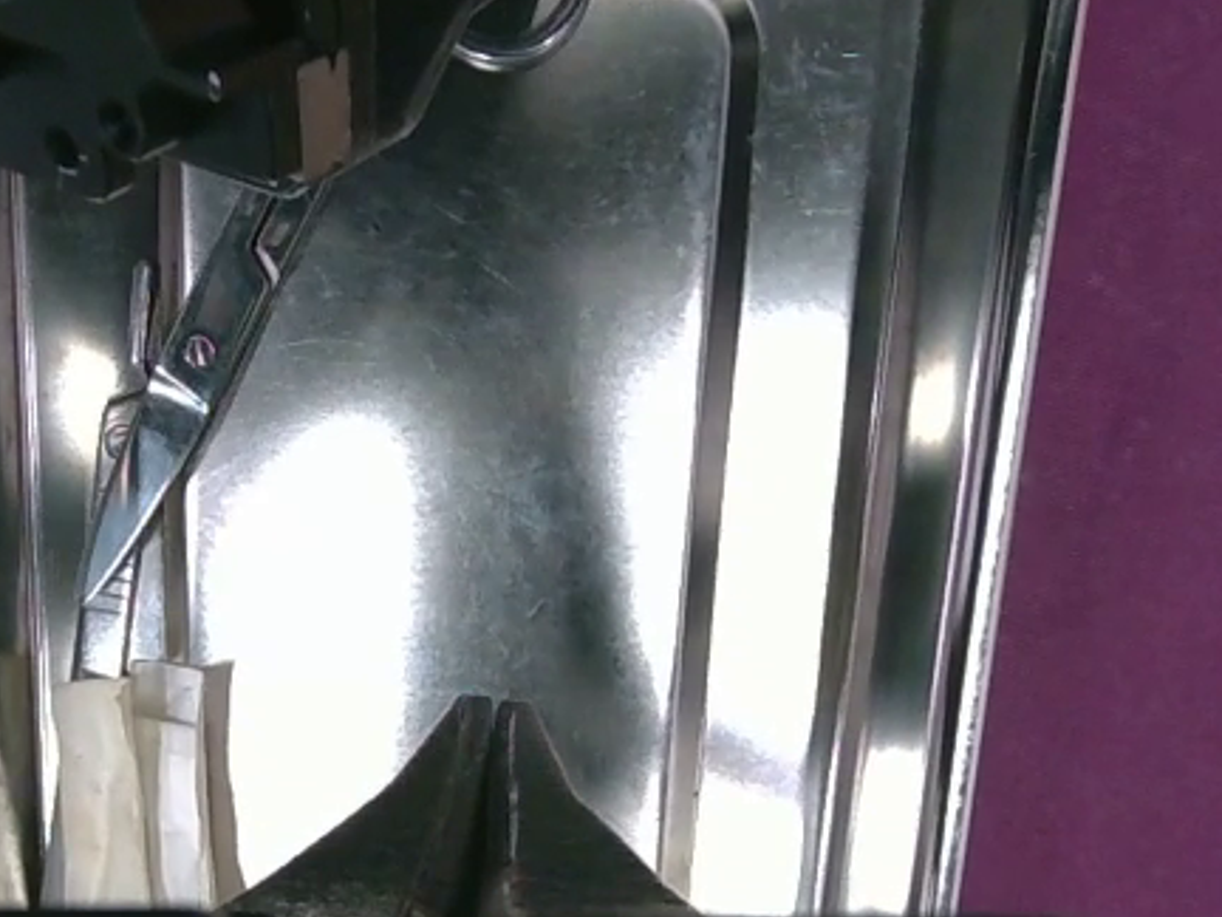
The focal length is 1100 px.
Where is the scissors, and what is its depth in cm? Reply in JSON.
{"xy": [173, 411], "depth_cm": 18.5}
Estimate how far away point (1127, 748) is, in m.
0.188
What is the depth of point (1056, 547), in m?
0.182
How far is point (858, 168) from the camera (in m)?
0.172
